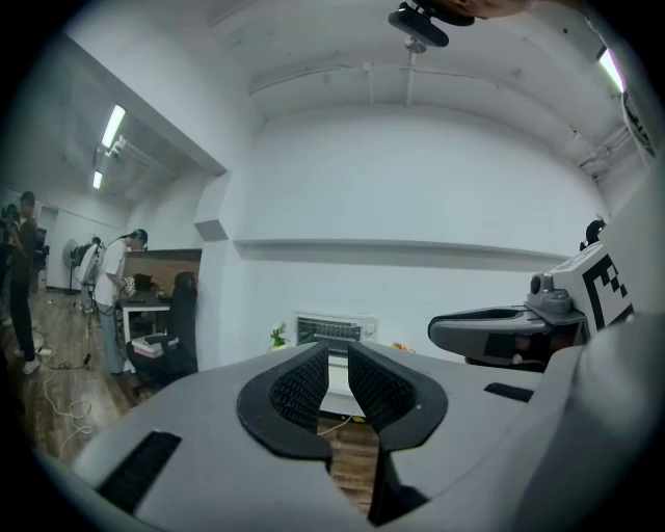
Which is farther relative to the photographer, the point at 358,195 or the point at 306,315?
the point at 358,195

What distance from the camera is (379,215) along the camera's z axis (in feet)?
3.359

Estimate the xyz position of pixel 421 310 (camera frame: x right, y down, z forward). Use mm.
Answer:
(612, 323, 1031)

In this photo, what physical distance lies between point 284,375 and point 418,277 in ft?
3.860

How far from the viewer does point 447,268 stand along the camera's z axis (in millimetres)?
1030

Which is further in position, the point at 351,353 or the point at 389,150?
the point at 389,150

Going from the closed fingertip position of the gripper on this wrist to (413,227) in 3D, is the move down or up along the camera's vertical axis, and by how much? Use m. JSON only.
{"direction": "up", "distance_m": 0.310}

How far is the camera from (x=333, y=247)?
1222 millimetres

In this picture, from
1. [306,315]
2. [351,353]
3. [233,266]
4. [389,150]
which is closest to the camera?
[351,353]

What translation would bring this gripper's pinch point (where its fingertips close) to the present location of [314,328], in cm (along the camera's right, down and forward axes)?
(-12.7, 29.1, 70.1)

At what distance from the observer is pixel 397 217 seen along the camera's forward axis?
3.275ft

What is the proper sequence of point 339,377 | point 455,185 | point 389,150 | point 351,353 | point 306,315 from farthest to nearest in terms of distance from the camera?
1. point 389,150
2. point 455,185
3. point 306,315
4. point 339,377
5. point 351,353

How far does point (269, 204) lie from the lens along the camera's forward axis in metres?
1.223

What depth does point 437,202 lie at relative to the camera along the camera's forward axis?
0.955 meters

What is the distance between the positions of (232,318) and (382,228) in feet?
4.865

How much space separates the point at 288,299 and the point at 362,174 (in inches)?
45.42

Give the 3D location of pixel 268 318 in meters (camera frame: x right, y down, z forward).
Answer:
(-0.582, 0.456, 1.250)

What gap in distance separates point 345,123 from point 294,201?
974mm

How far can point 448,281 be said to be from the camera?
1.017 metres

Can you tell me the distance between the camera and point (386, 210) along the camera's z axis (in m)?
1.020

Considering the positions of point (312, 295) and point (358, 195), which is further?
point (312, 295)

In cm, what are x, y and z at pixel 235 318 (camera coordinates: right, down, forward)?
(-94.1, 49.5, 127.7)

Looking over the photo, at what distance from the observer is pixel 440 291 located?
3.348ft

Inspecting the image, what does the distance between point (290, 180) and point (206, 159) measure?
0.812 metres

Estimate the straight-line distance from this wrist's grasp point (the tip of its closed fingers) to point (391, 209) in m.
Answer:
1.070

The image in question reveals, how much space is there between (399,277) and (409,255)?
18.9 centimetres

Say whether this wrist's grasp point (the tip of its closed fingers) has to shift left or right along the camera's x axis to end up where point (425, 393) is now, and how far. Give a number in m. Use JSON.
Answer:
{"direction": "right", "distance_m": 0.023}
